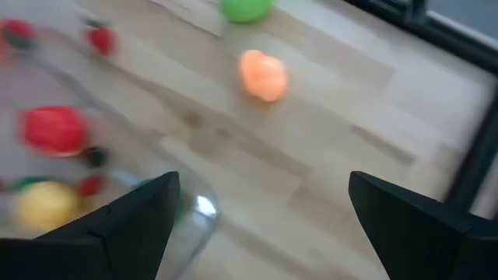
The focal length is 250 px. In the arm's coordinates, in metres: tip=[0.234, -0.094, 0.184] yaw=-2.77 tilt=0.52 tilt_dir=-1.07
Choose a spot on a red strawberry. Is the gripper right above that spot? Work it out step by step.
Red strawberry: at (101, 36)
Spot straight below the gripper: (269, 181)
Gap right in the picture: about -0.205 m
Gap up in the picture: about 0.179 m
Picture right, in the arm's axes = (cos(yaw), sin(yaw)) = (cos(-2.77), sin(-2.77)) = (-0.932, -0.363)
Picture up, in the arm's axes = (-sin(yaw), cos(yaw)) = (0.363, -0.932)
Move = gap right * picture right + gap up * picture up = -0.205 * (-0.932, -0.363) + 0.179 * (0.363, -0.932) = (0.256, -0.092) m
Target = tip + move = (0.234, -0.094) + (0.256, -0.092) = (0.490, -0.186) m
Distance to move = sqrt(0.256^2 + (-0.092)^2) = 0.272 m
Lined up (within 0.02 m)? 0.272 >= 0.02, so no
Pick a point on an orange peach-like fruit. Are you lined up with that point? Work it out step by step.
Orange peach-like fruit: at (261, 69)
Spot straight below the gripper: (269, 181)
Gap right in the picture: about -0.006 m
Gap up in the picture: about 0.123 m
Picture right, in the arm's axes = (cos(yaw), sin(yaw)) = (cos(-2.77), sin(-2.77)) = (-0.932, -0.363)
Picture up, in the arm's axes = (-sin(yaw), cos(yaw)) = (0.363, -0.932)
Move = gap right * picture right + gap up * picture up = -0.006 * (-0.932, -0.363) + 0.123 * (0.363, -0.932) = (0.050, -0.112) m
Target = tip + move = (0.234, -0.094) + (0.050, -0.112) = (0.284, -0.206) m
Distance to move = sqrt(0.050^2 + (-0.112)^2) = 0.123 m
Lined up (within 0.02 m)? 0.123 >= 0.02, so no
